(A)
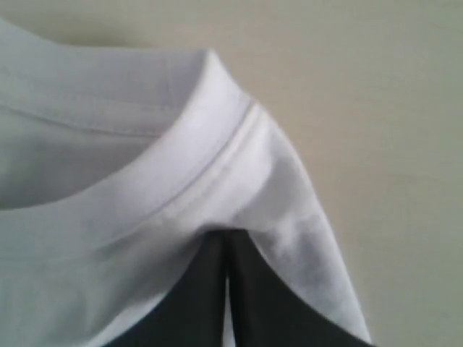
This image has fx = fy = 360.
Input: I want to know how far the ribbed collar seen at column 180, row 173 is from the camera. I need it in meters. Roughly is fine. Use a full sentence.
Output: The ribbed collar seen at column 180, row 173 is at a depth of 0.11 meters.
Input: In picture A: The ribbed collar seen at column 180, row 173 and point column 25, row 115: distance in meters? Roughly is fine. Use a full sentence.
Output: The 3D distance between the ribbed collar seen at column 180, row 173 and point column 25, row 115 comes to 0.05 meters.
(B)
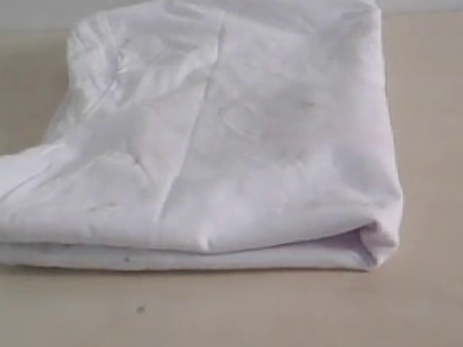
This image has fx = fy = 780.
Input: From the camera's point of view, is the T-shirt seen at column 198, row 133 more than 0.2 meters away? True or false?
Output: true
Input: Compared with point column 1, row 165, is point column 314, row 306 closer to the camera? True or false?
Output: true
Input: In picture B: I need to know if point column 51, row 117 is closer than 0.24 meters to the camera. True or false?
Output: false
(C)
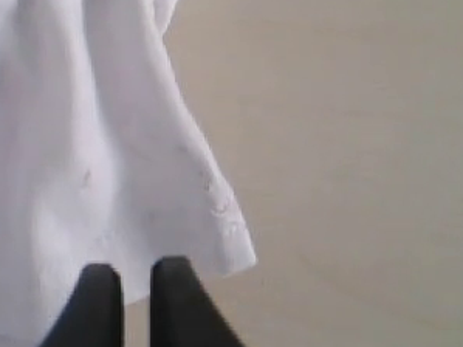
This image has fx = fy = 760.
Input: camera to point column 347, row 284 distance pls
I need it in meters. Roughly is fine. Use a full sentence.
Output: Point column 347, row 284 has a depth from the camera of 0.24 meters.
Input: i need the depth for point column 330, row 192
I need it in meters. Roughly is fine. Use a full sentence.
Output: The distance between the lens and point column 330, row 192 is 0.24 meters.
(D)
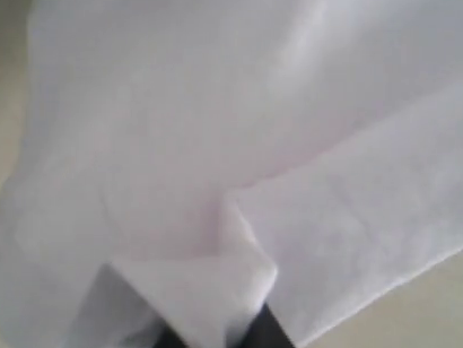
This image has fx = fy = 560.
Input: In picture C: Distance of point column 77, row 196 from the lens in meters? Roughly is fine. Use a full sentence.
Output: Point column 77, row 196 is at a depth of 0.22 meters.
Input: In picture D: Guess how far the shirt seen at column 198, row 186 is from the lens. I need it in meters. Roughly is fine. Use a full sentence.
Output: The shirt seen at column 198, row 186 lies at roughly 0.17 meters from the camera.
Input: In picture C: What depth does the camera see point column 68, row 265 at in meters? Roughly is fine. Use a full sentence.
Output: The range from the camera to point column 68, row 265 is 0.22 meters.
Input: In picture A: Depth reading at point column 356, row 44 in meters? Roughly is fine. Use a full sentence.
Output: Point column 356, row 44 has a depth from the camera of 0.10 meters.
